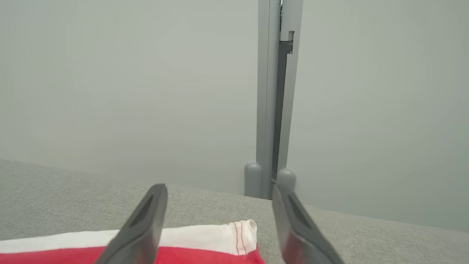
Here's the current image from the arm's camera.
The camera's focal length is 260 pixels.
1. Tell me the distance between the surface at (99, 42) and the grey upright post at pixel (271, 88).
~0.393 m
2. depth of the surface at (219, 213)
~0.245 m
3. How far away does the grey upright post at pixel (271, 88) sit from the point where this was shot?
~0.525 m
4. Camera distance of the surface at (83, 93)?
~0.651 m
